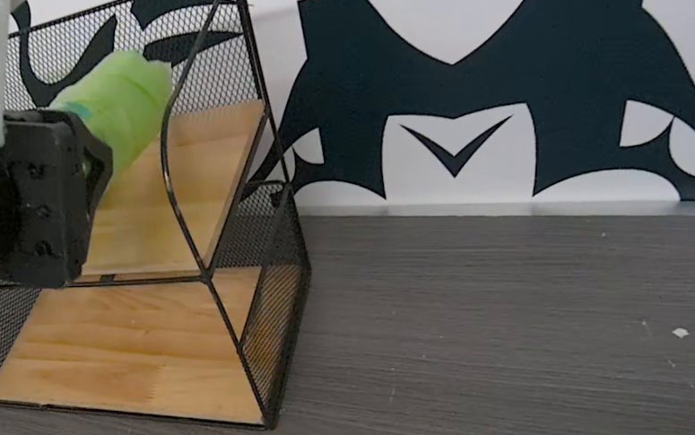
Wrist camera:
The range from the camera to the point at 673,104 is 21 inches.
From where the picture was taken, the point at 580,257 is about 21 inches away.
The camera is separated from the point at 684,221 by 21 inches.
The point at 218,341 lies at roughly 20 inches from the camera.
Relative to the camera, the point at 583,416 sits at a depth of 17 inches.
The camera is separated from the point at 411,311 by 20 inches.
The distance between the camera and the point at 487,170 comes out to 24 inches.
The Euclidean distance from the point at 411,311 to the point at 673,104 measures 9 inches.
